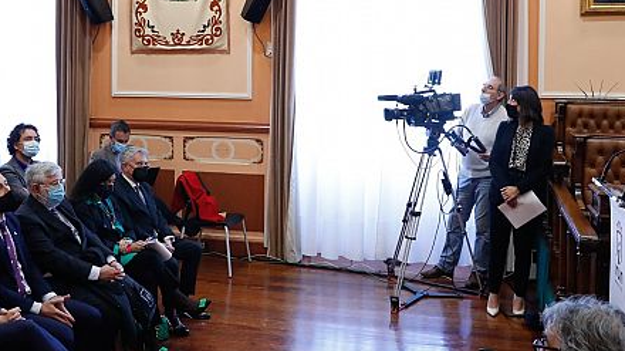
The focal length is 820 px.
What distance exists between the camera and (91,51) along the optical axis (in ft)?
24.7

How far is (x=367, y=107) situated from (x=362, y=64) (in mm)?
357

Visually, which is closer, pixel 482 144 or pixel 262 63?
pixel 482 144

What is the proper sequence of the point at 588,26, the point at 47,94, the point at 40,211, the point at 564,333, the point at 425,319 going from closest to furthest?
the point at 564,333
the point at 40,211
the point at 425,319
the point at 588,26
the point at 47,94

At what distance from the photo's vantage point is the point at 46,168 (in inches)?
161

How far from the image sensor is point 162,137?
7380 mm

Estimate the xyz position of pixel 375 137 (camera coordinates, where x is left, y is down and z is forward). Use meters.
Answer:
(-0.53, -0.32, 6.78)

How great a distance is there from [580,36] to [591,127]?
749 millimetres

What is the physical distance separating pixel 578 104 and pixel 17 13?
5.21m

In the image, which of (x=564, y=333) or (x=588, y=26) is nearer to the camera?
(x=564, y=333)

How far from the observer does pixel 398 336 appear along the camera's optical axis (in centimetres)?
496

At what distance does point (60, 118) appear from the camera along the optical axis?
7.50 m

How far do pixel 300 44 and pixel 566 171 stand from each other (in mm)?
2558

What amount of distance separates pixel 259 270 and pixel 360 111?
1.56 meters

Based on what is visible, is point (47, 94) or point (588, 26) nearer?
point (588, 26)

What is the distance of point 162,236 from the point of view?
531 centimetres

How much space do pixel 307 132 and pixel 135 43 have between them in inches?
72.0

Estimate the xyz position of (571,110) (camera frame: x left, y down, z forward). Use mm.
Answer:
(-1990, -502, 6234)

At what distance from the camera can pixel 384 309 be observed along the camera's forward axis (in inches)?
220

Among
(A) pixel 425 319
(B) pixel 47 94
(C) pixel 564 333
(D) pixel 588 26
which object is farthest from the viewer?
(B) pixel 47 94

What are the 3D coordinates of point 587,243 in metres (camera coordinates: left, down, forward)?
(-1.31, 0.32, 3.86)

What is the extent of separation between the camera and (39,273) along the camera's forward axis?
155 inches

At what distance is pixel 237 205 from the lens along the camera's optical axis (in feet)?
23.7
